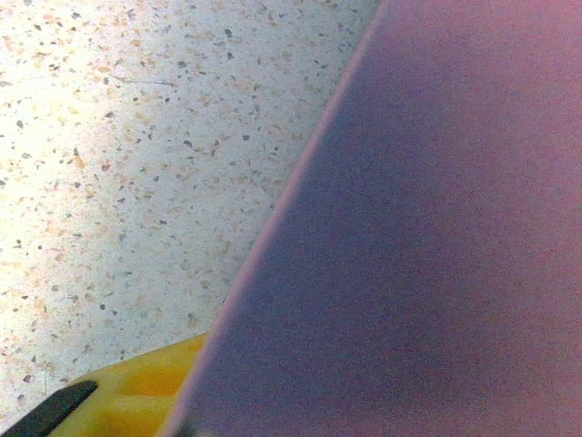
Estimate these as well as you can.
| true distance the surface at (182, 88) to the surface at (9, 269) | 10 cm |
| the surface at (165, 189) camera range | 15 cm |
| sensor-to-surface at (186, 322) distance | 14 cm |
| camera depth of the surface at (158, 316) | 14 cm |
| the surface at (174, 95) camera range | 16 cm |
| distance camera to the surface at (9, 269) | 14 cm |
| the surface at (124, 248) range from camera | 15 cm |
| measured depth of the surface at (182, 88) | 16 cm |
